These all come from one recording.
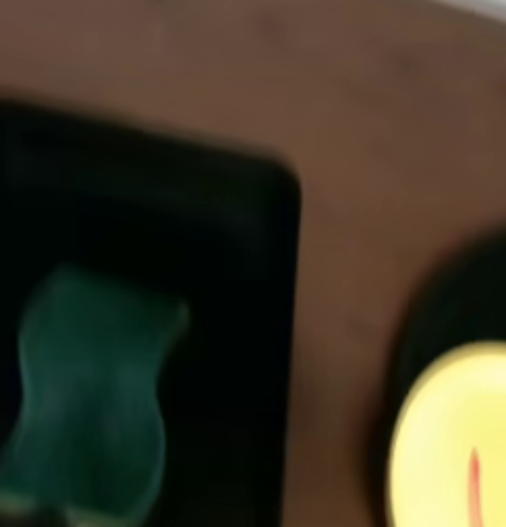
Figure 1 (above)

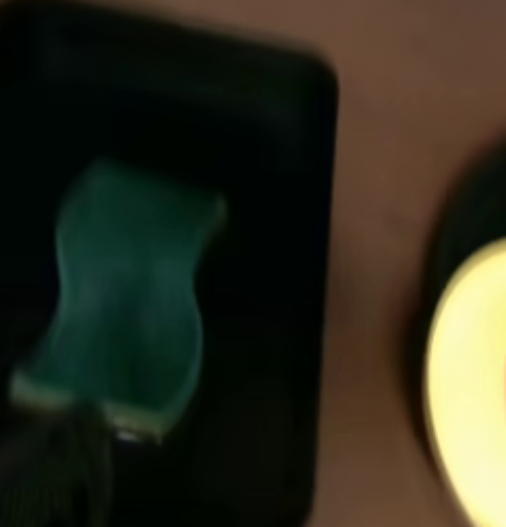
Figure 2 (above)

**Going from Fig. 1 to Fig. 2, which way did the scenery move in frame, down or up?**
up

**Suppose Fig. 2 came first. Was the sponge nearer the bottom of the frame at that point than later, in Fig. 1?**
no

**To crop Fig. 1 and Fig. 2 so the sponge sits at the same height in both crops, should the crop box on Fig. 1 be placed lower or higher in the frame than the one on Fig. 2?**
lower

